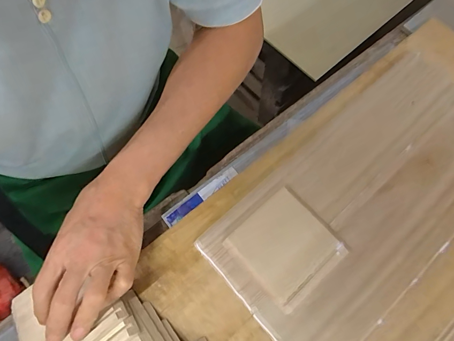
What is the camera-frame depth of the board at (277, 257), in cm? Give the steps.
Opposite edges: (253, 212), (319, 282)
True size across the line of sight ~ 10.2 cm
Size in the image = sqrt((319 - 253)**2 + (282 - 212)**2) = 96 px
Focal length ~ 310 px
Depth = focal length * true size / size in the image = 310 * 10.2 / 96 = 32.9 cm
